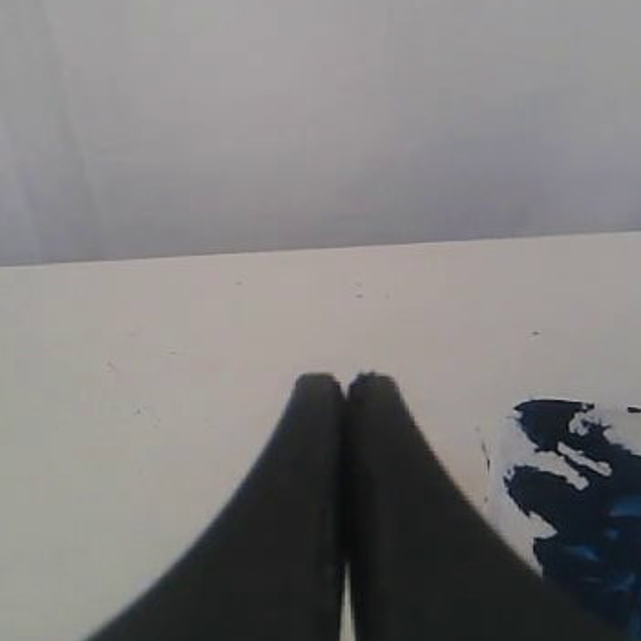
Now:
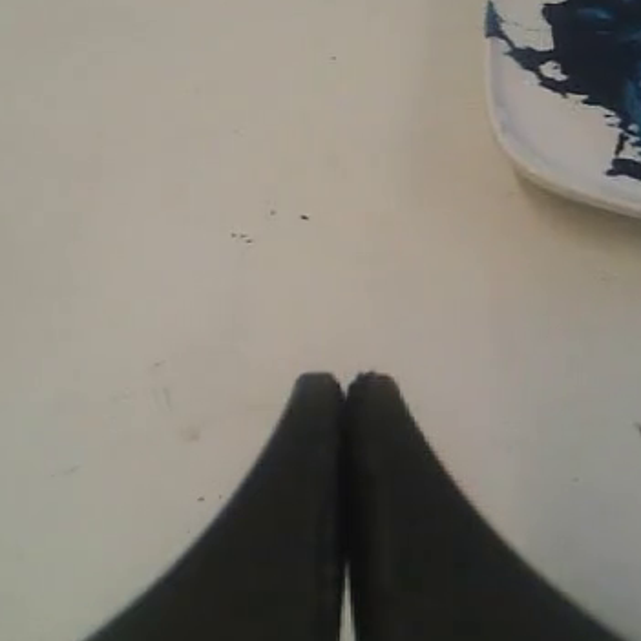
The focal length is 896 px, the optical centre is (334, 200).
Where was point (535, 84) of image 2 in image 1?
out of view
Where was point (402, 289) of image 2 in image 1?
out of view
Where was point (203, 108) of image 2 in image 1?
out of view
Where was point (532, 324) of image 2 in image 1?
out of view
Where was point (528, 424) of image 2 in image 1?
out of view
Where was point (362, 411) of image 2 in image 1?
on the gripper
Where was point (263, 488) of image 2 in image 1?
on the gripper
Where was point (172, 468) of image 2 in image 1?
out of view
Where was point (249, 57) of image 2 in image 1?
hidden
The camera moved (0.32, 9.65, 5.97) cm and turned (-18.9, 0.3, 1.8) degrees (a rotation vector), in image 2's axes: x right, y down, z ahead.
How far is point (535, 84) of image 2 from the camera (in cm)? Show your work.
In image 1: out of view, so can't triangulate
Depth ≈ 35.7 cm
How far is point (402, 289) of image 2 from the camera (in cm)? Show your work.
In image 1: out of view, so can't triangulate
Depth ≈ 29.2 cm
